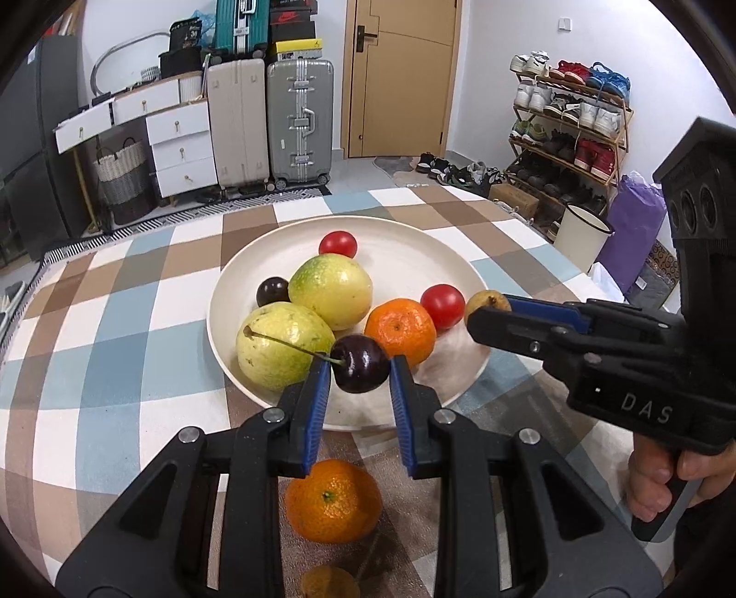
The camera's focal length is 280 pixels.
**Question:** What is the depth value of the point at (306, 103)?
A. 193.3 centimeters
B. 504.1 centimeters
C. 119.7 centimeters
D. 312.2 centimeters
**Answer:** C.

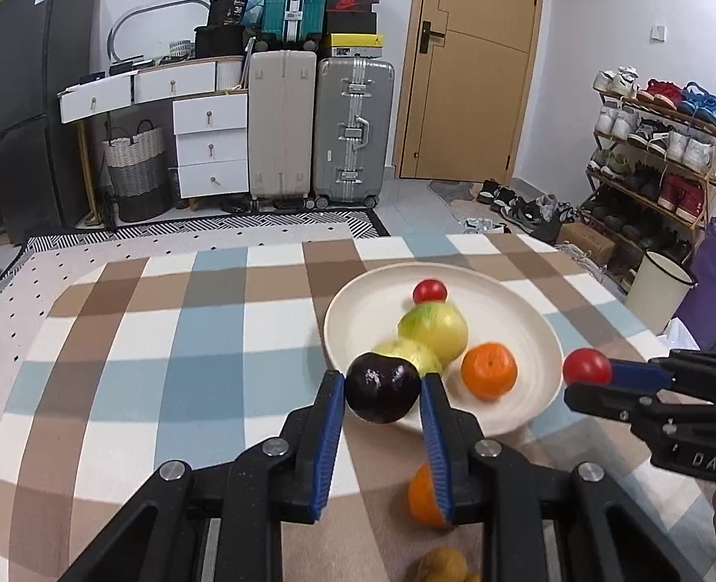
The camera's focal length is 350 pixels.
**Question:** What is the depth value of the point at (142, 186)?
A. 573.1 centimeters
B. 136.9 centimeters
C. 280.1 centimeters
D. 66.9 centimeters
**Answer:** B.

